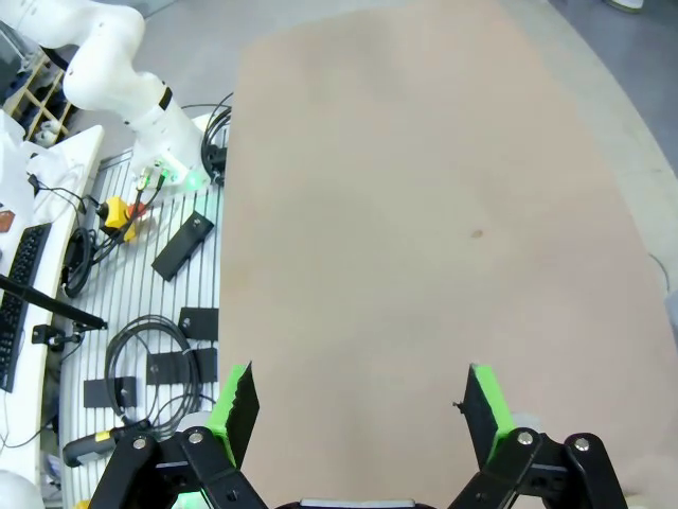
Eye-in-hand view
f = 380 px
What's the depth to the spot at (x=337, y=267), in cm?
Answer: about 49.2 cm
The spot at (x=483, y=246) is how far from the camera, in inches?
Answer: about 18.1 in
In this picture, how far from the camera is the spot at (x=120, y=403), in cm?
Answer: about 62.3 cm
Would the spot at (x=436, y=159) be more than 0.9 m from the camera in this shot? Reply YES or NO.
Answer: NO
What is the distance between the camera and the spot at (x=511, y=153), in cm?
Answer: about 50.3 cm
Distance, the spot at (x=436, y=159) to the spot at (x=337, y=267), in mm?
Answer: about 212 mm
